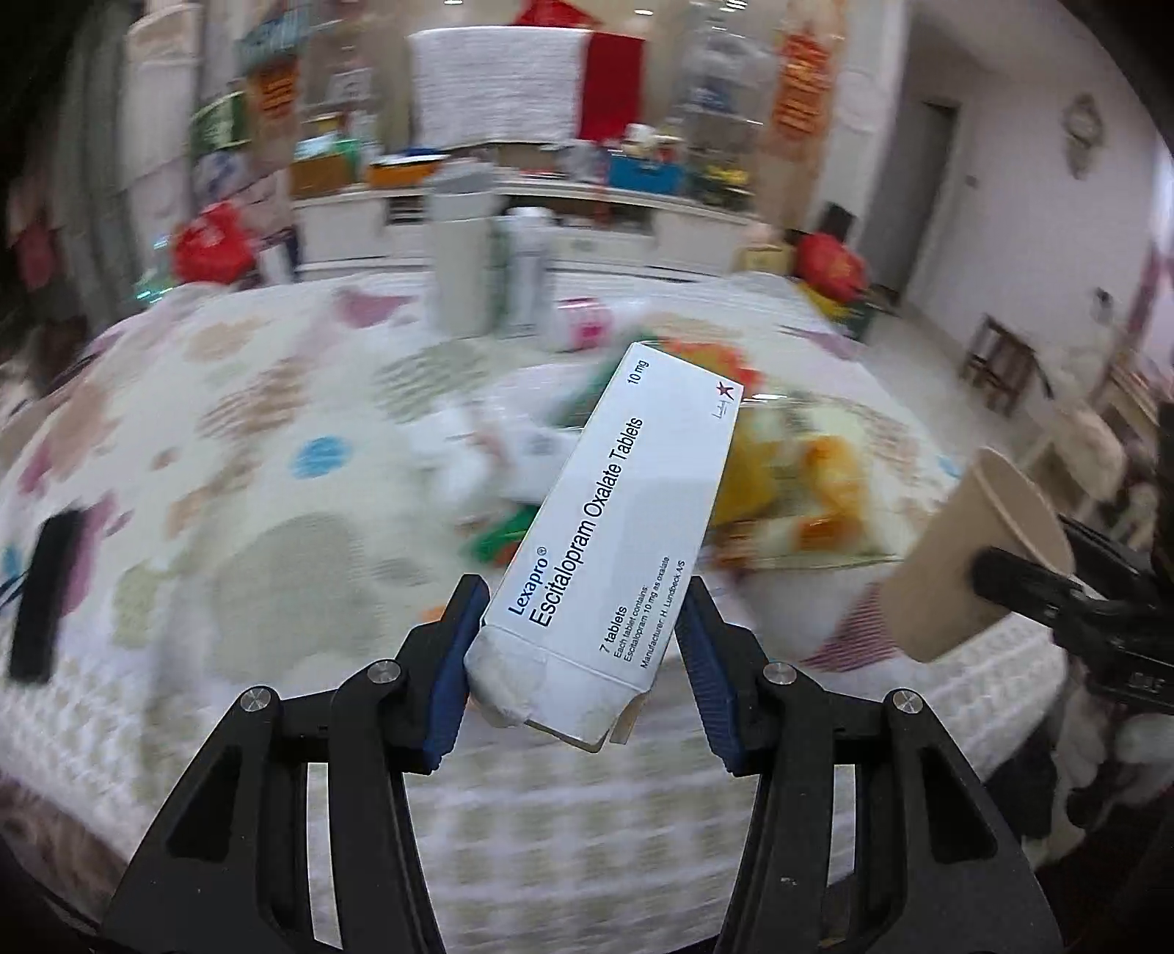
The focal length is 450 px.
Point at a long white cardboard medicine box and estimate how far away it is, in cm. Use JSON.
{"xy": [577, 627], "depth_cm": 9.8}
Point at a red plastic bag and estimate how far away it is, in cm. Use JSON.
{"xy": [230, 260], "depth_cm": 133.3}
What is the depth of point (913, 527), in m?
0.306
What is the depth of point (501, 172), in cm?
153.5
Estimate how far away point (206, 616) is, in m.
0.186
